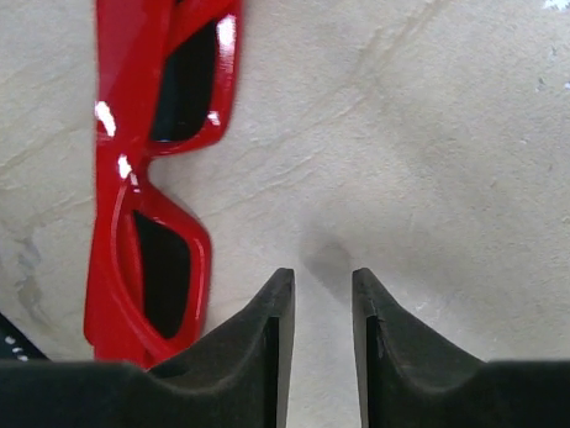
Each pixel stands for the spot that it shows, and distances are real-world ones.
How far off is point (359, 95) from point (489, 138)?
0.130 feet

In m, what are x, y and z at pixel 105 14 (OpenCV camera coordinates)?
(-0.046, -0.052, 0.130)

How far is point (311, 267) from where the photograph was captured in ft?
0.54

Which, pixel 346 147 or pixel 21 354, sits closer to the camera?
pixel 346 147

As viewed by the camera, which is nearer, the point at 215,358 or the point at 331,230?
the point at 215,358

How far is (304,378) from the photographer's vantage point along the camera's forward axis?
0.18 meters

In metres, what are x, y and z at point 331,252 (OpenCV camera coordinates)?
(0.016, 0.013, 0.160)

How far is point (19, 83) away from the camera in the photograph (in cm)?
17.2

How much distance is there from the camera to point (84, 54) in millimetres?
162

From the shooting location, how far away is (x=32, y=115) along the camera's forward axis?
0.17 m

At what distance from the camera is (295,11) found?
140mm

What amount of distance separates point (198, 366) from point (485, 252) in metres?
0.10

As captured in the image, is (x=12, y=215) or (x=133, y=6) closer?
(x=133, y=6)

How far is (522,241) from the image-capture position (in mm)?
142

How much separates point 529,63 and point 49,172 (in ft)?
0.53

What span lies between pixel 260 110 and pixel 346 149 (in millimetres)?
29

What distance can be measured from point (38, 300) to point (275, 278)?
12.0 cm

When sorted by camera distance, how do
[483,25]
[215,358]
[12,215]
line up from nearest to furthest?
[215,358] < [483,25] < [12,215]

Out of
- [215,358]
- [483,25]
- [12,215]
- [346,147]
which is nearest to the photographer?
[215,358]

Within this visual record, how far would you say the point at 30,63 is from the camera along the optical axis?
16.9 cm

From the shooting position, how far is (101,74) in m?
0.14

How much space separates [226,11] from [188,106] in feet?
0.10

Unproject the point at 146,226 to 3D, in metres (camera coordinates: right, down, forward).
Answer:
(-0.046, 0.004, 0.166)
